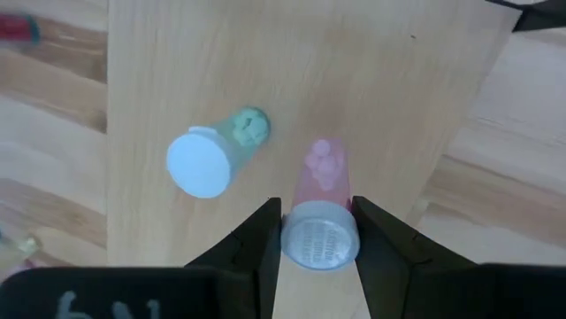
What's the distance from my viewpoint to the pink bottle seen at (323, 190) in millimeters? 100 millimeters
need to line the fingers up with the green bottle seen at (214, 153), which way, left or right? left
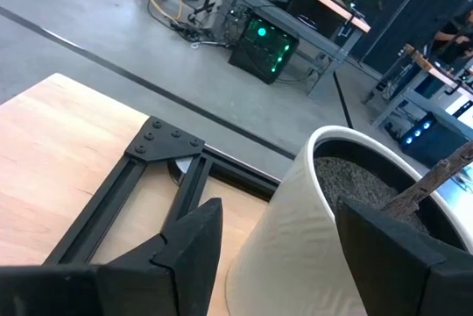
What's the distance from my viewpoint to the white plant pot seen at (321, 219) in millimeters? 125 millimeters
need to line the fingers up with the white plant pot seen at (321, 219), which way, left or right? right
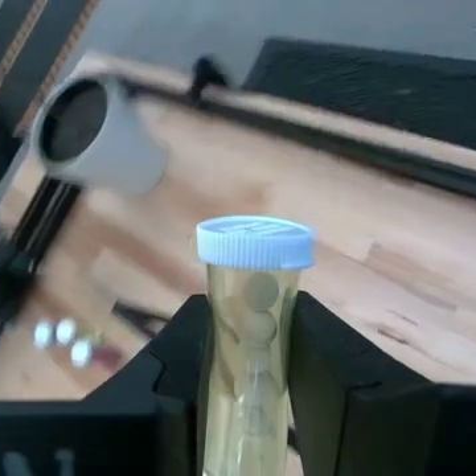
What's the distance from my viewpoint to the bottle seen at (254, 336) in millimeters? 92 millimeters
